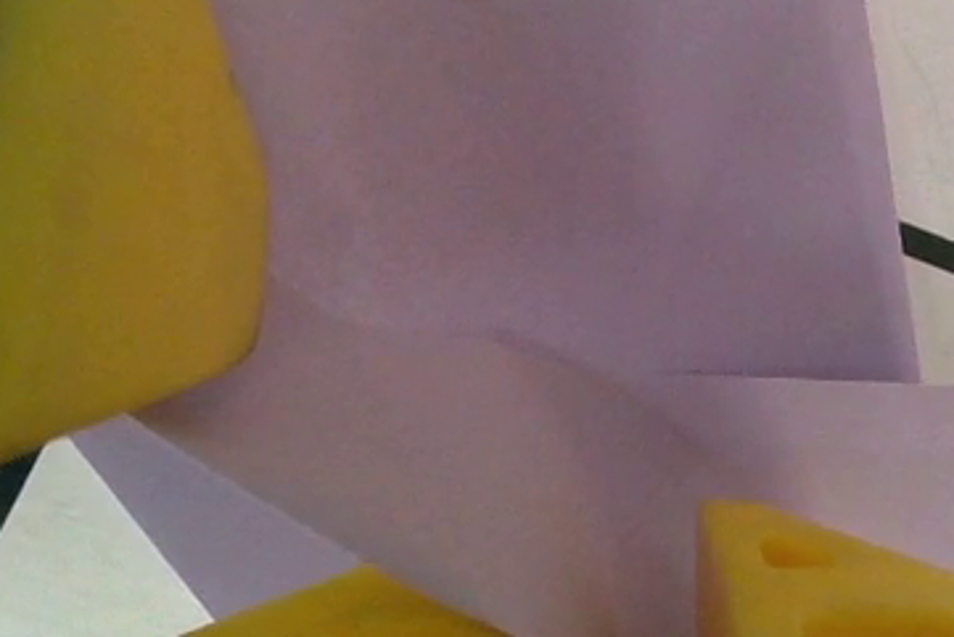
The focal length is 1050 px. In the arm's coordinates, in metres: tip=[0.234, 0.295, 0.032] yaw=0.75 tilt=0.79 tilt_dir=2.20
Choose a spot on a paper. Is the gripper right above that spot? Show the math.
Paper: at (553, 9)
Where the gripper would land: (602, 555)
Error right in the picture ≈ -0.006 m
Error up in the picture ≈ 0.064 m
Picture right, in the arm's axes = (cos(yaw), sin(yaw)) = (cos(0.75), sin(0.75)) = (0.732, 0.682)
Picture up, in the arm's axes = (-sin(yaw), cos(yaw)) = (-0.682, 0.732)
Move = error right × picture right + error up × picture up = -0.006 × (0.732, 0.682) + 0.064 × (-0.682, 0.732) = (-0.048, 0.043) m
Goal = tip + move = (0.234, 0.295) + (-0.048, 0.043) = (0.186, 0.338) m
Distance to move = √((-0.048)² + 0.043²) = 0.064 m
Lined up (within 0.02 m)? 0.064 ≥ 0.02, so no
